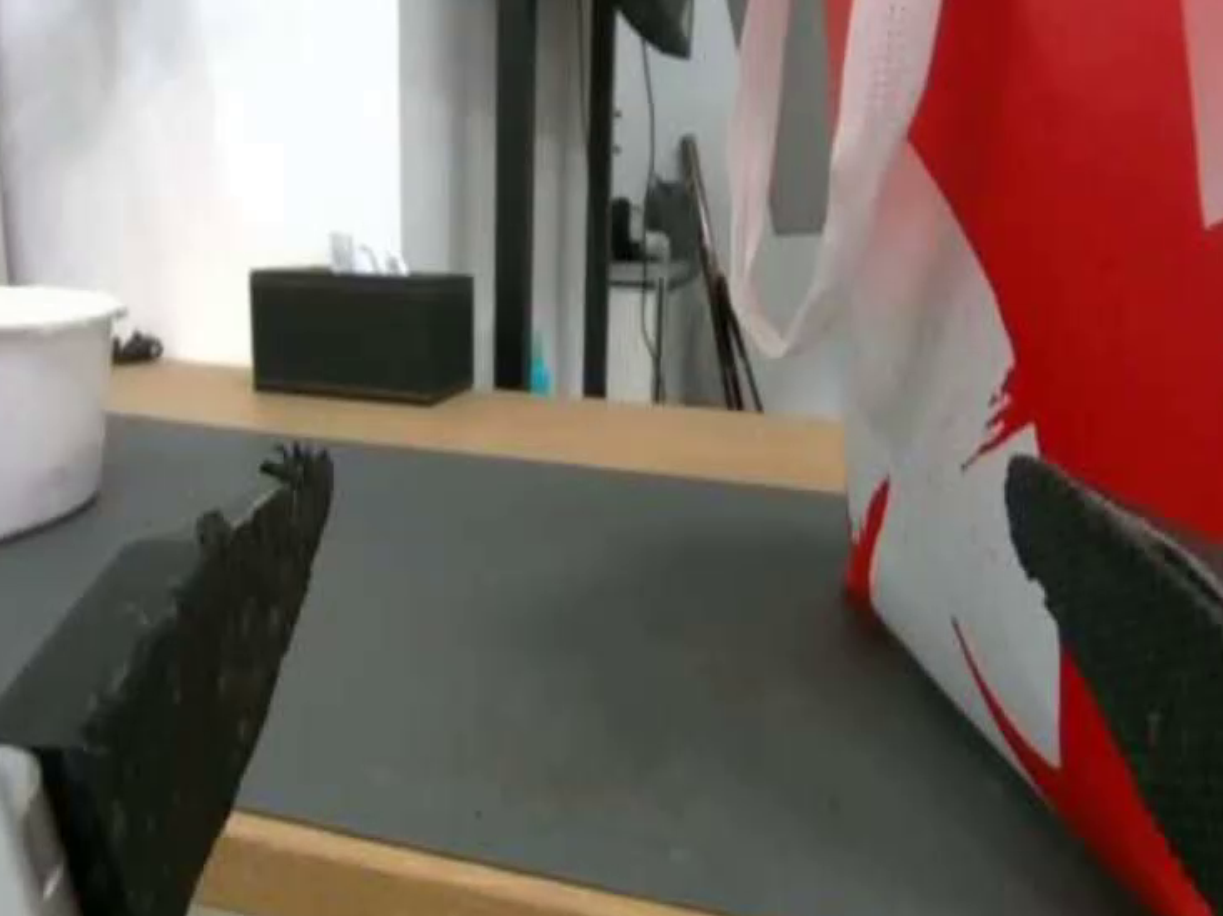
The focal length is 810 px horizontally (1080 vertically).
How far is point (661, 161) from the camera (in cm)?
302.1
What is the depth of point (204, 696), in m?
0.090
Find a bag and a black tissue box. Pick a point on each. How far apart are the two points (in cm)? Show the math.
Bag: pixel (1113, 237), depth ≈ 19.7 cm
Black tissue box: pixel (334, 332), depth ≈ 82.7 cm
Offset across the image ≈ 40.8 cm
Depth offset = 82.7 − 19.7 = 63.0 cm
Distance = √(offset across the image² + depth offset²) = √(40.8² + 63.0²) = 75.1 cm
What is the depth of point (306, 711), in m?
0.330
